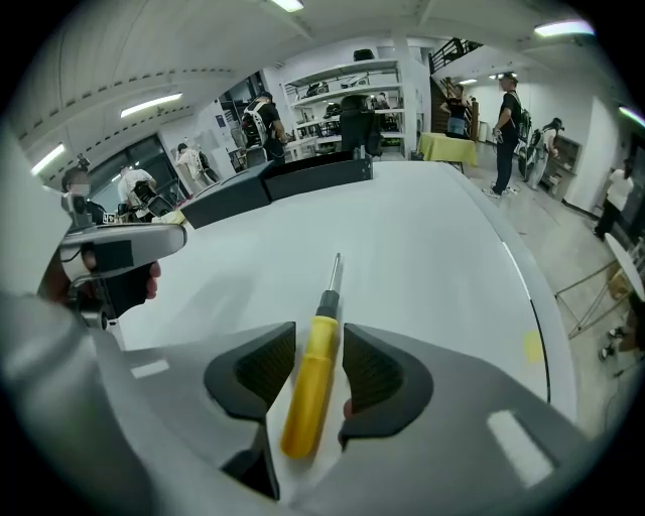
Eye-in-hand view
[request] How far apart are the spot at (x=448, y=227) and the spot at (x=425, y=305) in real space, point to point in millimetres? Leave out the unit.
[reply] 118
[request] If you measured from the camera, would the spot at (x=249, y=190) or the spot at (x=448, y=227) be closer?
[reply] spot at (x=448, y=227)
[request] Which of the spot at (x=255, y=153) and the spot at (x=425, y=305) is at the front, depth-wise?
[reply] spot at (x=425, y=305)
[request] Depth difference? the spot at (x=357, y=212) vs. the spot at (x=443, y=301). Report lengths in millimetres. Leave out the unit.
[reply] 114
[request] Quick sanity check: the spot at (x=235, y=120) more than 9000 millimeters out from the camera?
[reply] nope
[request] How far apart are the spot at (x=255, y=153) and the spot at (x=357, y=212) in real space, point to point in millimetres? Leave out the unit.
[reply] 1982
